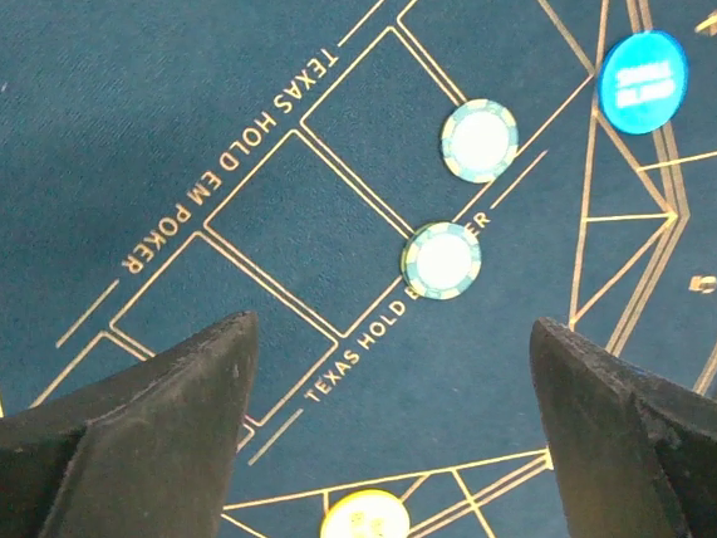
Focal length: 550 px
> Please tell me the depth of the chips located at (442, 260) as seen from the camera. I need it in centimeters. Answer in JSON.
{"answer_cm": 27.3}
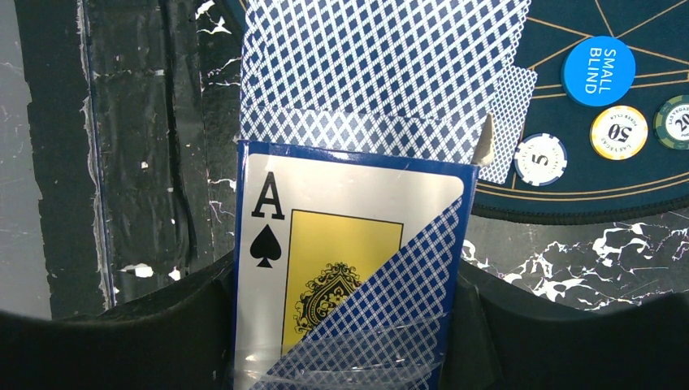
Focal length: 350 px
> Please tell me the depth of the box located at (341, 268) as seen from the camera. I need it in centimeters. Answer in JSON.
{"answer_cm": 9.8}
